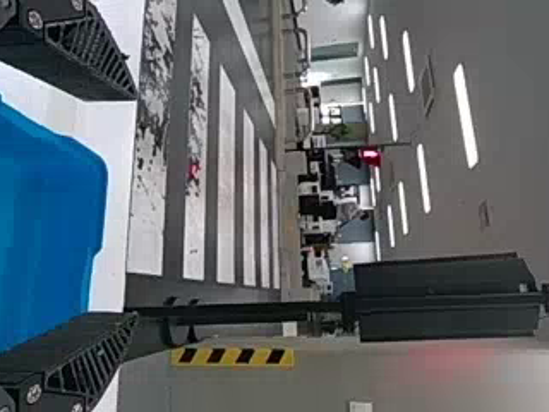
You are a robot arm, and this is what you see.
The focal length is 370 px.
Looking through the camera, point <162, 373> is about 7ft away.
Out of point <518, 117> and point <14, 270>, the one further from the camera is point <518, 117>.
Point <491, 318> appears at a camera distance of 5ft.
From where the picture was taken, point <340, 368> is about 7ft away.
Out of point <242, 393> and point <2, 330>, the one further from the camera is point <242, 393>.
